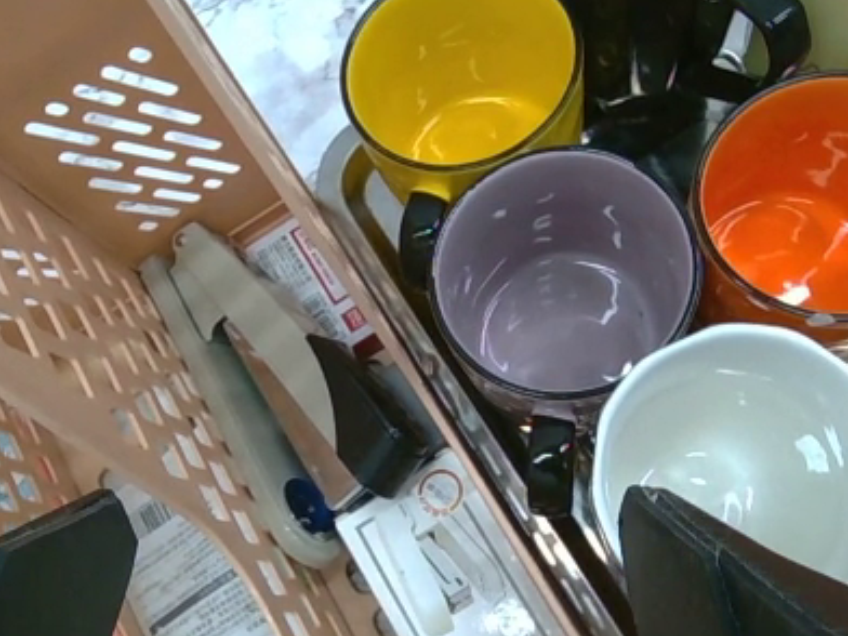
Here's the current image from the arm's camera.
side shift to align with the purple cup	right: 7.2cm
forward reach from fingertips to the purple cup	18.8cm
